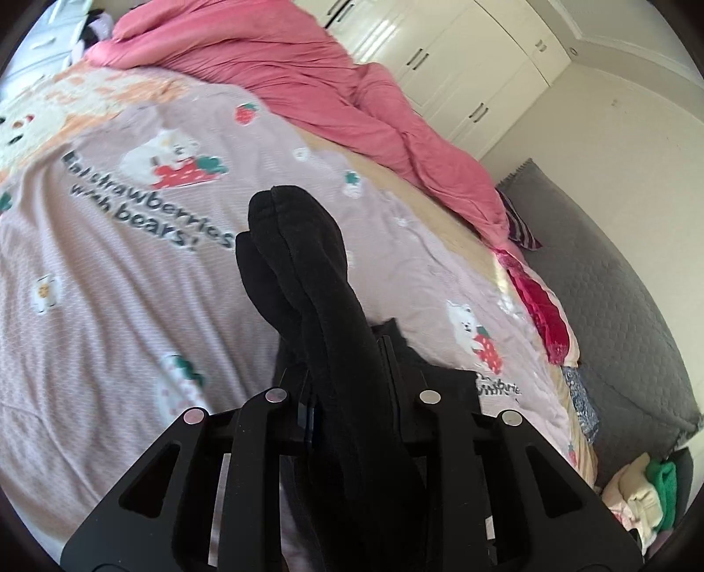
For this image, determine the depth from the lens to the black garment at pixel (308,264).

Roughly 10.4 centimeters.

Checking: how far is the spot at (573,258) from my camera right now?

Roughly 115.0 centimeters.

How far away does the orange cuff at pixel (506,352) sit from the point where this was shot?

Not in the image.

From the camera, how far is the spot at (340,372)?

Roughly 8.1 centimeters.

